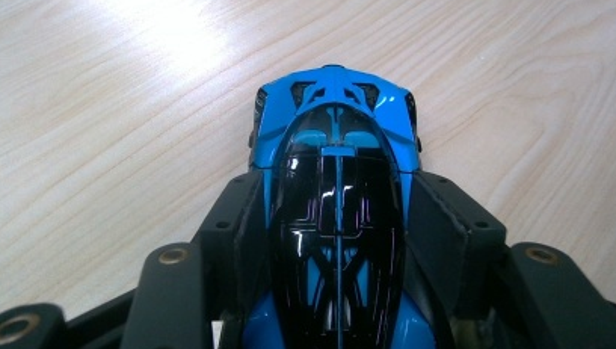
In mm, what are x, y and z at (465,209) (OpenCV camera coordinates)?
(35, 8, 74)

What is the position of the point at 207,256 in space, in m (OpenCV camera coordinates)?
(-0.021, 0.017, 0.069)

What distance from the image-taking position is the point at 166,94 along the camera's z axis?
0.169 metres

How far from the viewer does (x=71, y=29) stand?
0.637 feet

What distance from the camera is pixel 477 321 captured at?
73mm

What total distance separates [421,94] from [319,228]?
0.379 feet

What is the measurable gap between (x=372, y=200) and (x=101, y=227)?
0.371 feet

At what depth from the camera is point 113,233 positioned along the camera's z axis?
13.3 cm

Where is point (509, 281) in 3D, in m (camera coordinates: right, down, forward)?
(0.039, 0.021, 0.063)

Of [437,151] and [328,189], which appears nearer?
[328,189]

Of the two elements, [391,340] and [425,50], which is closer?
[391,340]

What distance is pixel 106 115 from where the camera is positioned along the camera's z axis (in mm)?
163

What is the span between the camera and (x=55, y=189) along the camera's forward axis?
0.143 m

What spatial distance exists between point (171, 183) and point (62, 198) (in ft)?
0.154

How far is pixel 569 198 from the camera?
140 millimetres

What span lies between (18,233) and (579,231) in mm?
230

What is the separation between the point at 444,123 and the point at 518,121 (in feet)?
0.120

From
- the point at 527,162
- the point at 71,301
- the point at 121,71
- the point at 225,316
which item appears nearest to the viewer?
the point at 225,316

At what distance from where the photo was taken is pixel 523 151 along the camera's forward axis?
0.152 metres

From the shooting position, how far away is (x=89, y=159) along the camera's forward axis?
150 mm

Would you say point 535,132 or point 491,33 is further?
point 491,33

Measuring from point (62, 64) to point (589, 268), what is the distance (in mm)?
270

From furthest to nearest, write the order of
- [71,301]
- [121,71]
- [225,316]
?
1. [121,71]
2. [71,301]
3. [225,316]
